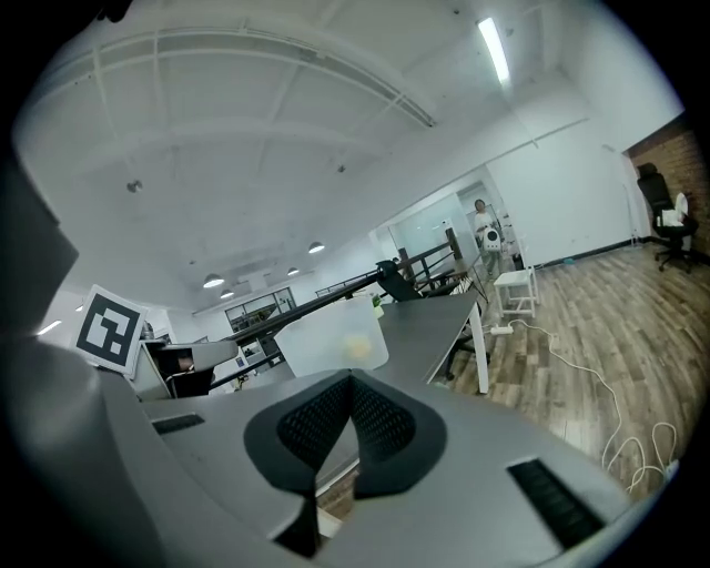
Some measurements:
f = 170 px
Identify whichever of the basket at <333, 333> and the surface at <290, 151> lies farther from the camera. the surface at <290, 151>
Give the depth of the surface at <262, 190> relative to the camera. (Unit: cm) approximately 289.2 cm
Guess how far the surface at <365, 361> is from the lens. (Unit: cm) approximately 52.7 cm
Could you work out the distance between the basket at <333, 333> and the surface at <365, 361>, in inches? approximately 5.8 in
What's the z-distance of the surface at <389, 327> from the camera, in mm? approximately 856 mm
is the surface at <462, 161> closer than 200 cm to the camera nope
